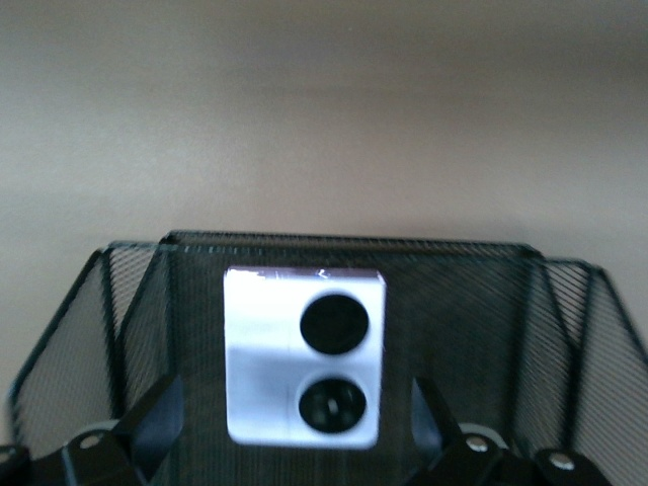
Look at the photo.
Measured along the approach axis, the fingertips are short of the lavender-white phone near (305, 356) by 0.072 metres.
